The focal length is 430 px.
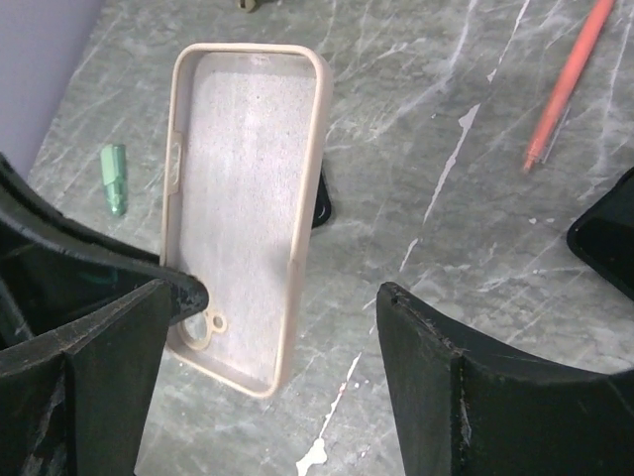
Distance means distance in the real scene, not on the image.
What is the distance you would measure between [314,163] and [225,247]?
6.0cm

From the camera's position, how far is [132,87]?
0.50m

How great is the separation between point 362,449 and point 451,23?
1.137ft

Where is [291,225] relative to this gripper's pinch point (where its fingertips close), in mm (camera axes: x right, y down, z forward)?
(4, -23, 31)

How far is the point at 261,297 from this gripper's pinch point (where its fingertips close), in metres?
0.05

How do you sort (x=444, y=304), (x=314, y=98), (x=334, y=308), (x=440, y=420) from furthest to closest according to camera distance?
(x=334, y=308)
(x=444, y=304)
(x=314, y=98)
(x=440, y=420)

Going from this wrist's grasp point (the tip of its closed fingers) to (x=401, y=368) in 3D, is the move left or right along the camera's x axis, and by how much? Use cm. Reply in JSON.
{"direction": "right", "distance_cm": 3.8}

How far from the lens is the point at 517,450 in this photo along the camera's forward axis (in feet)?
0.20

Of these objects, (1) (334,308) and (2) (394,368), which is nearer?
(2) (394,368)

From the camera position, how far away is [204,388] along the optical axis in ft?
1.28

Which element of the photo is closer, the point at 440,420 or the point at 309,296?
the point at 440,420

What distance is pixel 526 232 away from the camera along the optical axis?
311mm

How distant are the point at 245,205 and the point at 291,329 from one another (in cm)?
5.8

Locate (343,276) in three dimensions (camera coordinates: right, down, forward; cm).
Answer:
(2.1, 3.1, 35.8)

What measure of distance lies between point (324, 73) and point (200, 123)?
0.216 ft

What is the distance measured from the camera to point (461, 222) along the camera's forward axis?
0.33 meters

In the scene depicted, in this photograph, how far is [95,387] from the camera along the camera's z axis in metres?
0.09

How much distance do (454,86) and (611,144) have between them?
0.12 m

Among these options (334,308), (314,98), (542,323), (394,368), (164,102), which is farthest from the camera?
(164,102)

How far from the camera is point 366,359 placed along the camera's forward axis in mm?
339

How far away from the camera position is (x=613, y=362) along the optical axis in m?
0.28

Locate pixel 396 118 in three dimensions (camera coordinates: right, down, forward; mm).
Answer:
(66, -99, 362)

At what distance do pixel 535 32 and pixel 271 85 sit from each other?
257 mm

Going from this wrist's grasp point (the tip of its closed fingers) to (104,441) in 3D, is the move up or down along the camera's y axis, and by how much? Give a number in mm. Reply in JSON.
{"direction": "down", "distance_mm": 28}

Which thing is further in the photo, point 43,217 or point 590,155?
point 590,155

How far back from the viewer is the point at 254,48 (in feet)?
0.56

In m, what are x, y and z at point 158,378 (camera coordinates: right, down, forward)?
(-0.157, 0.138, 0.413)
